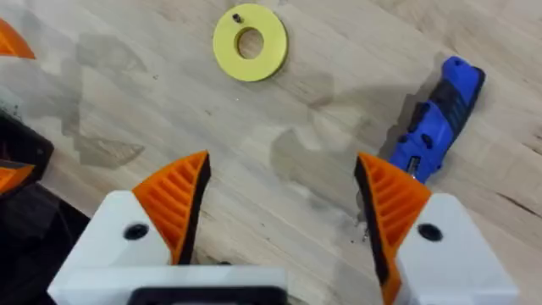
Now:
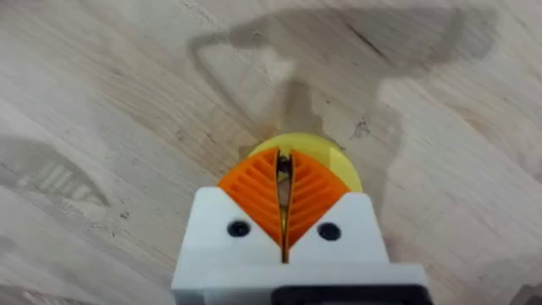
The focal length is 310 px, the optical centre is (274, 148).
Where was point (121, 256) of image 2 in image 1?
[154, 106]
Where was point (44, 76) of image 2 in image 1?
out of view
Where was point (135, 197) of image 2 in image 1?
[161, 64]
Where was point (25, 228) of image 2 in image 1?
[102, 93]
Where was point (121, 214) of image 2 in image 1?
[153, 77]
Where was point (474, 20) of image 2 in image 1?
out of view
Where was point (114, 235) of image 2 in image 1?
[150, 91]
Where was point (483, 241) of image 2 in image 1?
[377, 66]
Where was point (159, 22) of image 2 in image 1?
out of view
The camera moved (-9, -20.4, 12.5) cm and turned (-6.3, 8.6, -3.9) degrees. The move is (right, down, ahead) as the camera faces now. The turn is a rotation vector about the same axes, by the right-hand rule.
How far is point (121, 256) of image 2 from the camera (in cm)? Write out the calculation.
Same point in image 1: (154, 106)
Lens distortion: small
Without the rotation = (154, 106) rotated by (6.3, -8.6, 3.9) degrees = (98, 55)
Disparity in y = 55 - 256 = -201 px
Pixels from centre = 55 - 148 = -93 px
Depth = (focal length * move down - pixels from centre * move ahead) / disparity = (310 * (-20.4) - (-93) * 12.5) / (-201) = (-6324 - (-1162.5)) / (-201) = -5161.5 / (-201) = 25.7 cm
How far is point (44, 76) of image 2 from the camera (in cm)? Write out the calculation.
Same point in image 1: out of view, so can't triangulate
Depth ~ 21.9 cm
